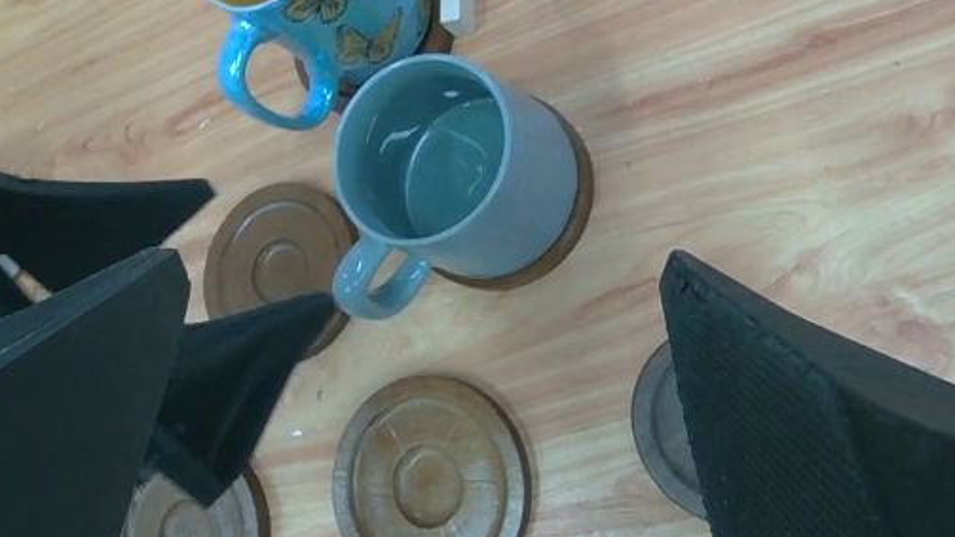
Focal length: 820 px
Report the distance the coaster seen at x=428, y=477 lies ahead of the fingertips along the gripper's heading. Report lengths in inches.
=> 2.6 inches
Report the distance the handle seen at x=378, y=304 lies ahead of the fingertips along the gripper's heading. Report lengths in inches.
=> 4.8 inches
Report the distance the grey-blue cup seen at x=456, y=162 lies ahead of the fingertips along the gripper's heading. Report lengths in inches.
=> 8.2 inches
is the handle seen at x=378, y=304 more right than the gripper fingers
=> No
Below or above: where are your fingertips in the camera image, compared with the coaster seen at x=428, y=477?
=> Above
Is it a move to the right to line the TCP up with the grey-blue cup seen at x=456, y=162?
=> Yes
